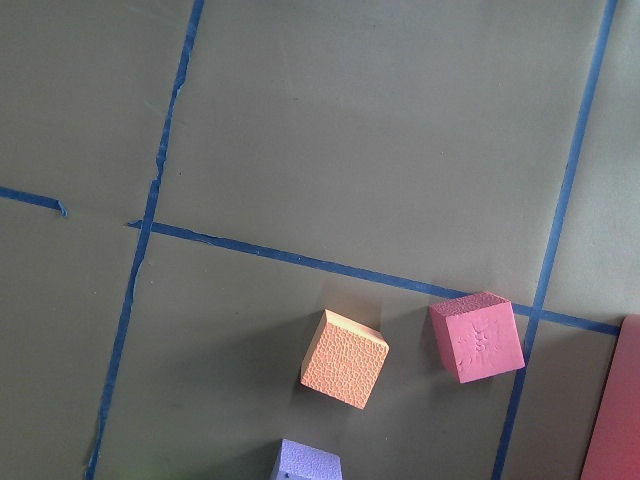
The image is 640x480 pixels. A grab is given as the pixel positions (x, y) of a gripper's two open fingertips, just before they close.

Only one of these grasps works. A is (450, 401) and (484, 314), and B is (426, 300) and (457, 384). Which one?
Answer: B

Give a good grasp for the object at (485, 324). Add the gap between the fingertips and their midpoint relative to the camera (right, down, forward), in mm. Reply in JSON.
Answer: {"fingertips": [[427, 339], [518, 328]], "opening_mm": 87, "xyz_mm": [144, 90, 438]}

